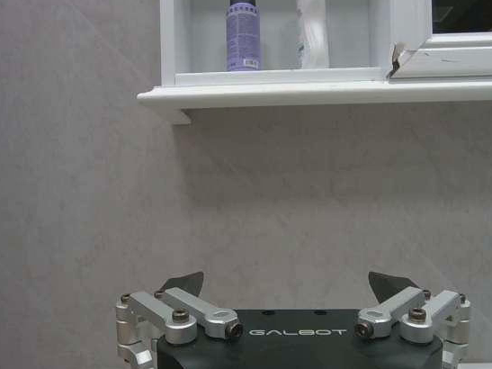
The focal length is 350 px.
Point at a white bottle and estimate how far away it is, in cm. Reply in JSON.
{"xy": [310, 21], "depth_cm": 45.3}
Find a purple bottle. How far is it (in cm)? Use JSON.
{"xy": [242, 27], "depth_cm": 44.5}
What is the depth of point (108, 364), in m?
0.542
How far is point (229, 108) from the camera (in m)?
0.531
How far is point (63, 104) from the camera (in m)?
0.542
